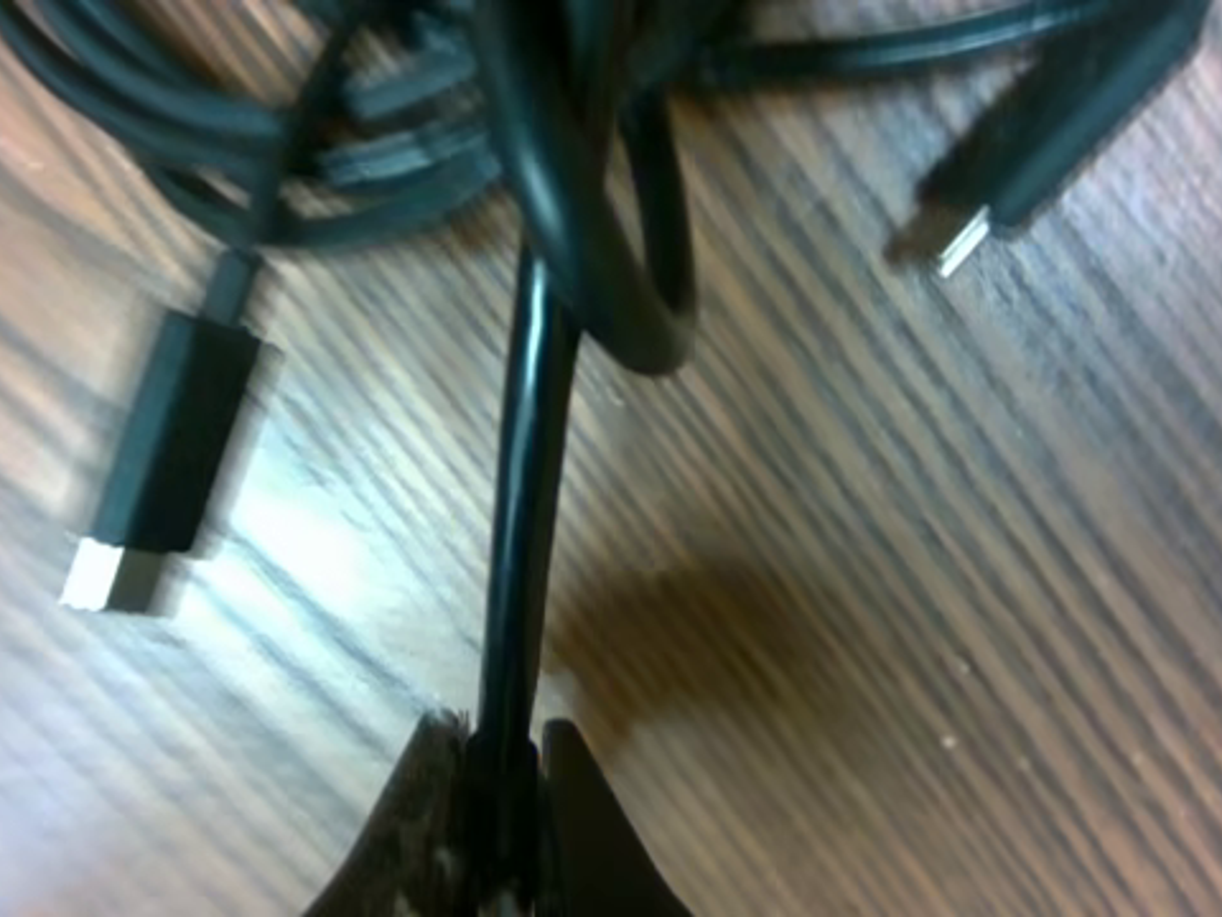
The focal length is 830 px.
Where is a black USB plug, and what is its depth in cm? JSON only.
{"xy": [1101, 72], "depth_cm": 8.2}
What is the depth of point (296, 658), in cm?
12.2
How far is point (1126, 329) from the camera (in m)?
0.089
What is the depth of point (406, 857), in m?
0.061
